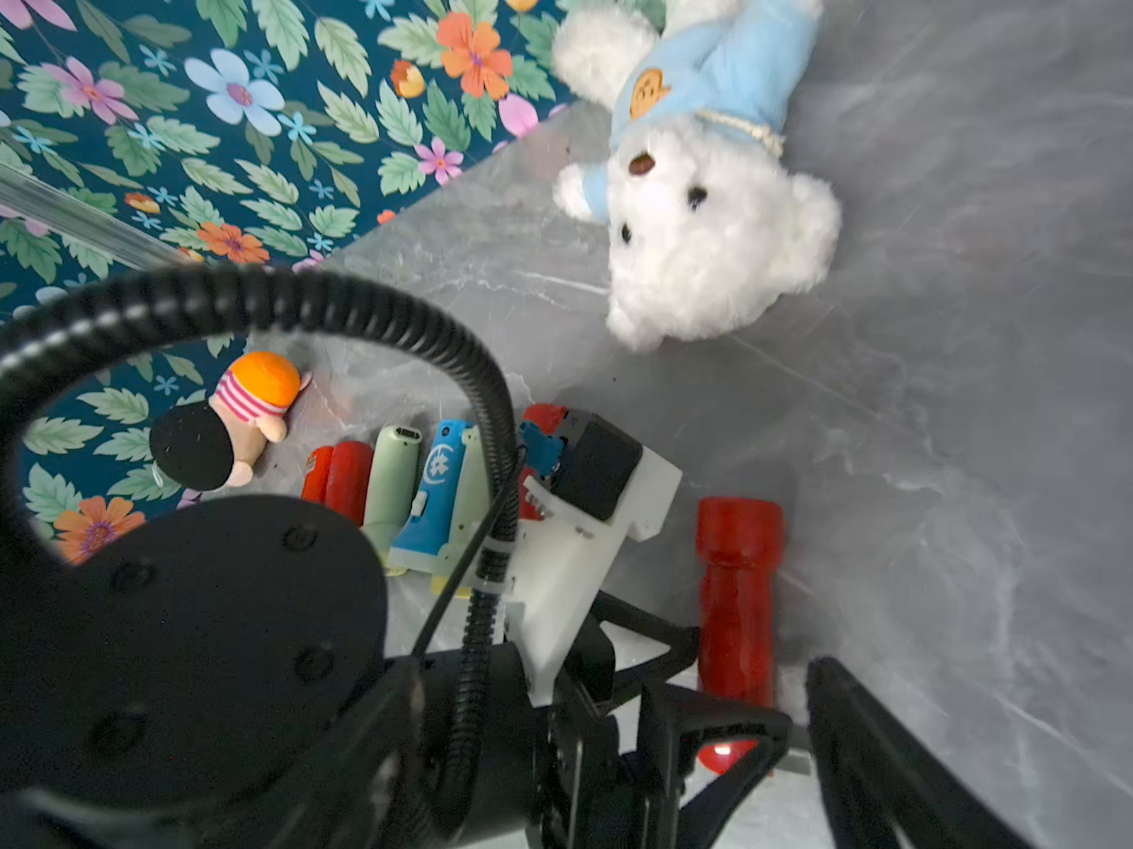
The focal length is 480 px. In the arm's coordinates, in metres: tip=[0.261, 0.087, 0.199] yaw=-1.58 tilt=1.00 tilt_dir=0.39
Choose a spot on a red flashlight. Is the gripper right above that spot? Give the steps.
Red flashlight: at (738, 523)
Spot straight below the gripper: (801, 661)
Gap right in the picture ≈ -0.012 m
Gap up in the picture ≈ 0.059 m
Picture right, in the arm's axes = (cos(yaw), sin(yaw)) = (cos(-1.58), sin(-1.58)) = (-0.009, -1.000)
Picture up, in the arm's axes = (-sin(yaw), cos(yaw)) = (1.000, -0.009)
Move = gap right × picture right + gap up × picture up = -0.012 × (-0.009, -1.000) + 0.059 × (1.000, -0.009) = (0.059, 0.011) m
New position = tip + move = (0.261, 0.087) + (0.059, 0.011) = (0.320, 0.098) m
Distance to move = √(0.059² + 0.011²) = 0.060 m
Lined up (within 0.02 m)? 0.060 ≥ 0.02, so no
